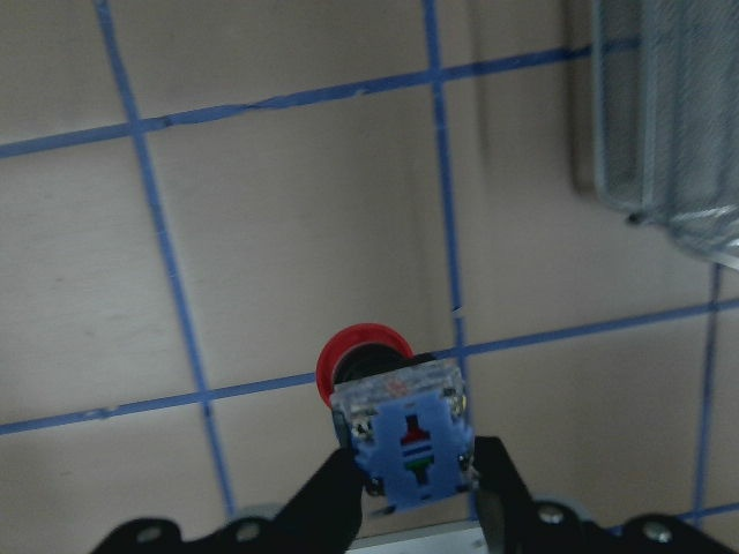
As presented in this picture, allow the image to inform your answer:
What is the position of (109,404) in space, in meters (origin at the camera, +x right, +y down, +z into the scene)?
(-0.241, 0.117, 0.493)

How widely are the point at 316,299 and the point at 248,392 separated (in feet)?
0.37

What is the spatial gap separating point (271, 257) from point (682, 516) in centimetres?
51.5

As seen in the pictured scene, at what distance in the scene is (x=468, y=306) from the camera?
48.7 cm

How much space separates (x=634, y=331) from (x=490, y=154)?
222mm

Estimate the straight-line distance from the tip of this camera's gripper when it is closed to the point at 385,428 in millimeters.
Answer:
27

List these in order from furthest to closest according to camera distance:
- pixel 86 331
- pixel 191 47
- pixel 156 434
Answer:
pixel 156 434, pixel 86 331, pixel 191 47

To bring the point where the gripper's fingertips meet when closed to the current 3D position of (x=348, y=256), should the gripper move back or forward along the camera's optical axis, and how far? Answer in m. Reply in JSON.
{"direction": "forward", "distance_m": 0.305}

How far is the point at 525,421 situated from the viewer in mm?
527

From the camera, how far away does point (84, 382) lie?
485mm

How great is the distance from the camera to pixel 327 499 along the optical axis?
0.12 metres

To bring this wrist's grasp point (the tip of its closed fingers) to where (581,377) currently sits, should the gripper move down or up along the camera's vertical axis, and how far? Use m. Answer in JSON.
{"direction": "down", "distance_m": 0.039}

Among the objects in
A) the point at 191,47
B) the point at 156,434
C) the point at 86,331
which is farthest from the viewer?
the point at 156,434

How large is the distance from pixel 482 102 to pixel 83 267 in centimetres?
35.8

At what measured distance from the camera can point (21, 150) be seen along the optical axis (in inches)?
16.60

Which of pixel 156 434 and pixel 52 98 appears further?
pixel 156 434

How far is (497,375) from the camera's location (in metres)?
0.51

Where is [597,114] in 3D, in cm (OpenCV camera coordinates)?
(18.2, -13.1, 43.3)

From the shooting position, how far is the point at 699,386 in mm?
528

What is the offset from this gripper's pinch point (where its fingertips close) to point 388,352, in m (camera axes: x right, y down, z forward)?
(-0.006, -0.030, 0.036)

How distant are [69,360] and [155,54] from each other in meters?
0.27

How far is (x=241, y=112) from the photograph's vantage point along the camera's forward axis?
0.42 metres

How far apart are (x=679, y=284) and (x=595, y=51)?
225 millimetres

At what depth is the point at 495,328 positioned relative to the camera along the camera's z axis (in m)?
0.49

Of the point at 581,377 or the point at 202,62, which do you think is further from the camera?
the point at 581,377

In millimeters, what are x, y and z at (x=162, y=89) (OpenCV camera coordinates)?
(-162, -145, 415)
